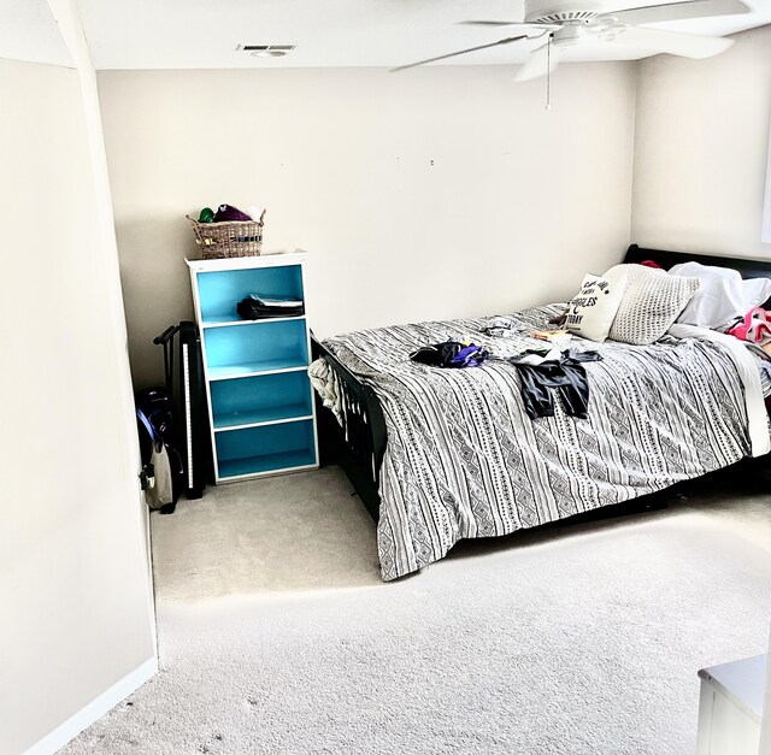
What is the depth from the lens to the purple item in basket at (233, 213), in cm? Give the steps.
Edge pixels: (213, 219), (252, 218)
Real size across the line of sight ≈ 20.5 cm
Size in pixels = sqrt((252 - 213)^2 + (219 - 218)^2) = 39 px
Focal length ≈ 780 px
Depth = focal length * real size / size in pixels = 780 * 20.5 / 39 = 410.0 cm
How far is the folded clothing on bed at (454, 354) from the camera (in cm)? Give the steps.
Edge pixels: (410, 354), (488, 354)
Real size across the line of sight ≈ 36.3 cm
Size in pixels = 488 - 410 = 78 px
Depth = focal length * real size / size in pixels = 780 * 36.3 / 78 = 363.0 cm
